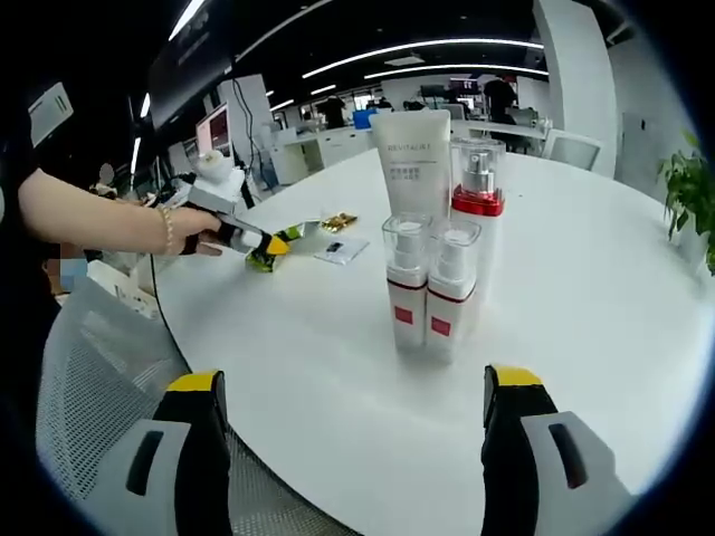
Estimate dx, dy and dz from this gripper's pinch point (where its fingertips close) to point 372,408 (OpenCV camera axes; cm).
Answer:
(0.3, 5.7, 4.0)

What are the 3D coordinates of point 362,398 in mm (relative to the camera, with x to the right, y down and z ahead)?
(7, 107, 177)

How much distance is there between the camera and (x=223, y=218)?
279mm

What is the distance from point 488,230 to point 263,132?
4281 mm

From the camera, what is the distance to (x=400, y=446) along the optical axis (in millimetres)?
137

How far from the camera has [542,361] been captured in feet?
0.503

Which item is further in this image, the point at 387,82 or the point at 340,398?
the point at 387,82

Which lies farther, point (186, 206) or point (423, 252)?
point (186, 206)

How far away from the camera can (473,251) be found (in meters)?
0.122

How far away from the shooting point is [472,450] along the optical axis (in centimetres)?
11.8

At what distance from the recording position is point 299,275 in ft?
1.099

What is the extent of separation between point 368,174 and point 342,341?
60.4 cm

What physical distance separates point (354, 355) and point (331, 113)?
4453mm

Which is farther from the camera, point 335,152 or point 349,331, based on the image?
point 335,152

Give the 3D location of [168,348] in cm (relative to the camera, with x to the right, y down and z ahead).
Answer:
(-27.4, 11.8, 25.4)

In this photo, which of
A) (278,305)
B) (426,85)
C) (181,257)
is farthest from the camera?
(426,85)

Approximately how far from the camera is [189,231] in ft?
0.804

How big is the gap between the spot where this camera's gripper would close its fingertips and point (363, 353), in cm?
8.9

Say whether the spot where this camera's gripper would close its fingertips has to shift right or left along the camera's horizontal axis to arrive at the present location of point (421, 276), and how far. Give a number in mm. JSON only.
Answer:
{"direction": "right", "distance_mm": 32}

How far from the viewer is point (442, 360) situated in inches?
7.24

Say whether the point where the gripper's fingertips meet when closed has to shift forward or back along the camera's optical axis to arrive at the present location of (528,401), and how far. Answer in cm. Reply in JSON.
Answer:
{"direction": "back", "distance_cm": 6.9}

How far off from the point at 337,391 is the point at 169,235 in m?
0.262

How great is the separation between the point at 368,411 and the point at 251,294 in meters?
0.237

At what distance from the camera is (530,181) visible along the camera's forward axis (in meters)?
0.487

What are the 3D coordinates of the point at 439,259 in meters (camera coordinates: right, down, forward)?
(0.051, -0.006, 0.134)

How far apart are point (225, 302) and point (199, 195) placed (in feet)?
0.531

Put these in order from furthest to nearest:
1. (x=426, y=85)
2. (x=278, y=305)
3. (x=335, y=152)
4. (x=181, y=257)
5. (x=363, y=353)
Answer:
(x=426, y=85)
(x=335, y=152)
(x=181, y=257)
(x=278, y=305)
(x=363, y=353)
